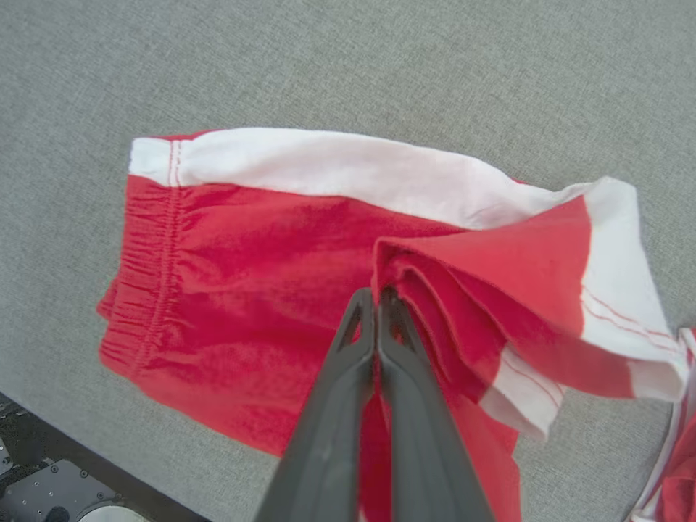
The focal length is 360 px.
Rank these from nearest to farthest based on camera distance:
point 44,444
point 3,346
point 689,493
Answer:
point 689,493 < point 3,346 < point 44,444

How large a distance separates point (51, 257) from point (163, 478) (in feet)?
0.426

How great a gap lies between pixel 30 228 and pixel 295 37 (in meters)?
0.165

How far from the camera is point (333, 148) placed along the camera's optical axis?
0.158 metres

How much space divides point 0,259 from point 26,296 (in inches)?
0.92

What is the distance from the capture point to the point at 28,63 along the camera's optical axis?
189 millimetres

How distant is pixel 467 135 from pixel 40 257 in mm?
226

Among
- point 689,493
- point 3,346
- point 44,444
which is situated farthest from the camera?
point 44,444

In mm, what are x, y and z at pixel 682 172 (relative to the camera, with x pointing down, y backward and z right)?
(-51, -179, 191)

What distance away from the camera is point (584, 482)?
178 mm

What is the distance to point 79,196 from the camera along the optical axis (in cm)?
18.8

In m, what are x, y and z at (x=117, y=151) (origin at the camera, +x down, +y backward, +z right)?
(-0.054, -0.185, -0.112)

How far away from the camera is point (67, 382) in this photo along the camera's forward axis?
0.651ft

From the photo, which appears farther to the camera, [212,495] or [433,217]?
[212,495]

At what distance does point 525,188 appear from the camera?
0.165 meters

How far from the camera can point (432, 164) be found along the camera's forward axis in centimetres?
16.4

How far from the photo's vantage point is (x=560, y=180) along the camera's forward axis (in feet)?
0.582

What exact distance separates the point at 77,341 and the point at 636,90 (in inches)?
13.07

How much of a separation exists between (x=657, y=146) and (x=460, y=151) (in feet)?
0.387

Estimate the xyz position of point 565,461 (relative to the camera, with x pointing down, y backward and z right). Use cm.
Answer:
(10.8, -17.7, 11.6)

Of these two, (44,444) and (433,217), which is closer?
(433,217)

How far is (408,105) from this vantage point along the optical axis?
179 mm
